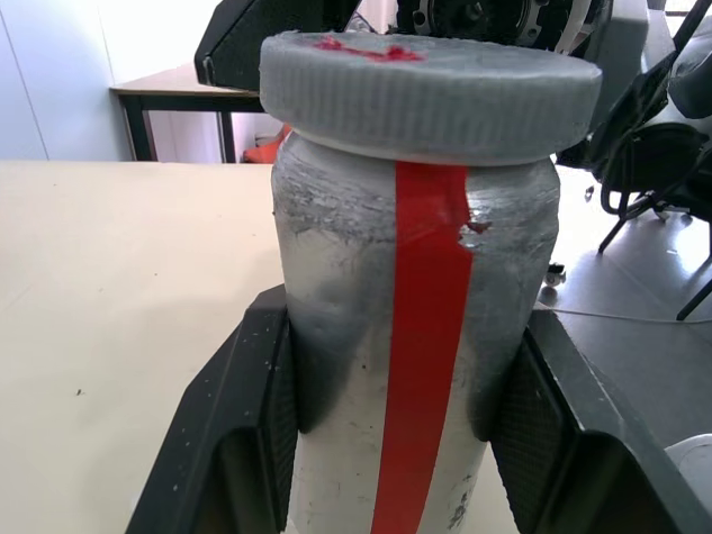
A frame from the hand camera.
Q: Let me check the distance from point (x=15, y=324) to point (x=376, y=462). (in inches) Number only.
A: 13.2
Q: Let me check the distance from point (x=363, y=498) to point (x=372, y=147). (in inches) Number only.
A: 2.5
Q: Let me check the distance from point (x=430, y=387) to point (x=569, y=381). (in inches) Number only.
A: 0.8
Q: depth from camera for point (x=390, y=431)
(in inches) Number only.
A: 2.9
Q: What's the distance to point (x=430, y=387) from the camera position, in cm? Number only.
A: 6.7
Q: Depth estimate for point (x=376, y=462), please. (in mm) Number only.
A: 77
